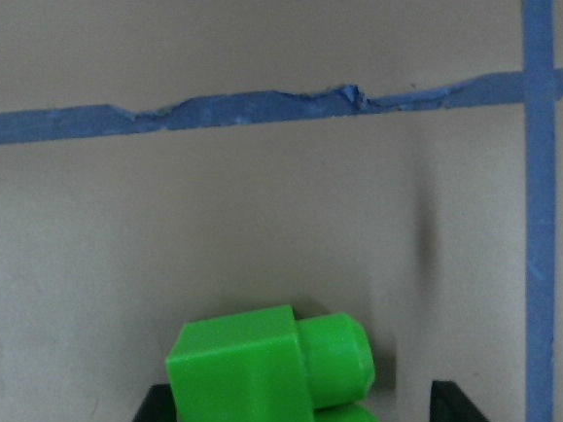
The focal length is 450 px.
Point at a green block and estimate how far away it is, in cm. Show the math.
Pixel: (251, 374)
Opposite edges: (171, 386), (369, 386)
Size in pixels = 369 - 171 = 198 px
True size ~ 5.8 cm
Depth = focal length * true size / size in pixels = 450 * 5.8 / 198 = 13.2 cm
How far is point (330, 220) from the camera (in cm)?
15.3
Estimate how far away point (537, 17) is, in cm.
14.4
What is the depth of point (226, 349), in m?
0.126
